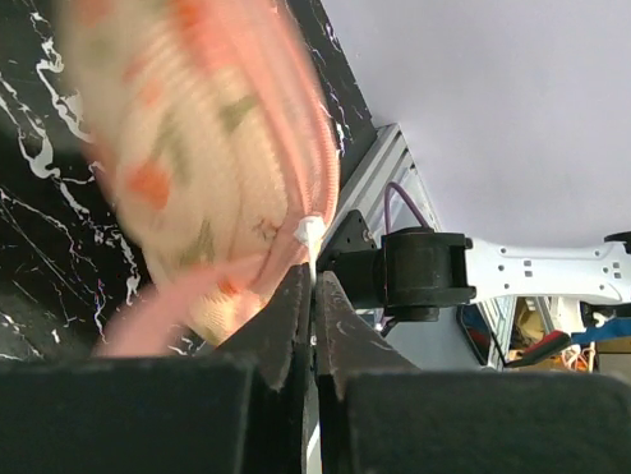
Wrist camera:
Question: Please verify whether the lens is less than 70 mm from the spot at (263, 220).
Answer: No

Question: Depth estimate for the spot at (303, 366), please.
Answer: The spot at (303, 366) sits 83 mm from the camera.

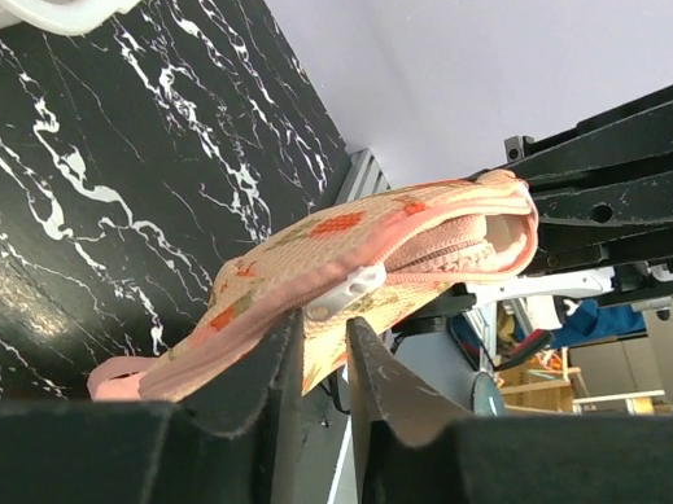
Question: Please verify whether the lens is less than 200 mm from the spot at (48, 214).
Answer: No

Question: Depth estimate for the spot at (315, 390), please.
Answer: The spot at (315, 390) sits 495 mm from the camera.

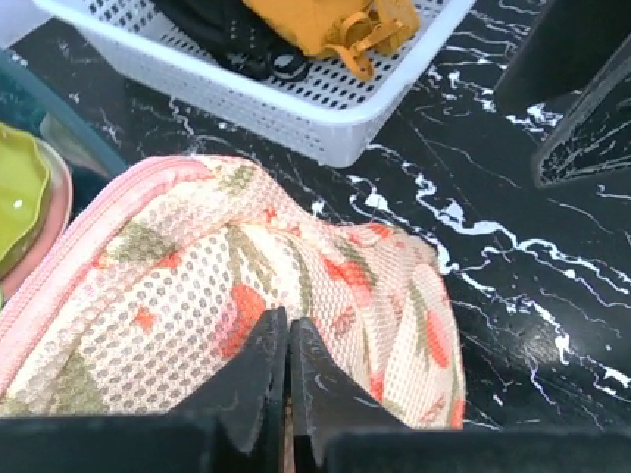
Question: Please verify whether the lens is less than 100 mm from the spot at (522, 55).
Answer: No

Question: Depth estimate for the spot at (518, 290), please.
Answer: The spot at (518, 290) sits 420 mm from the camera.

